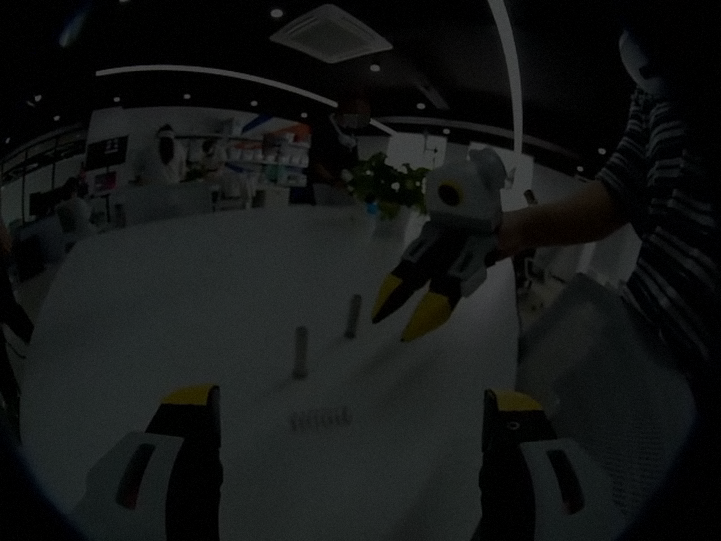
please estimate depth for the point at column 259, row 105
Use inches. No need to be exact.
149

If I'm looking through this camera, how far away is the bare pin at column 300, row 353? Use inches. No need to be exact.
8

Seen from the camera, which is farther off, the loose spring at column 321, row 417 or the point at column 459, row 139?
point at column 459, row 139

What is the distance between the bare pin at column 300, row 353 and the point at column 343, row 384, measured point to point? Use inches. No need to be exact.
2

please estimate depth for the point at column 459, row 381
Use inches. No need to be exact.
10

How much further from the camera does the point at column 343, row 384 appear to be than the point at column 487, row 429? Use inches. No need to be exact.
6

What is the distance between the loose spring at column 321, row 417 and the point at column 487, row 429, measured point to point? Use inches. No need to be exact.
6

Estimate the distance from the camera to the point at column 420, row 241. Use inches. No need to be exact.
10

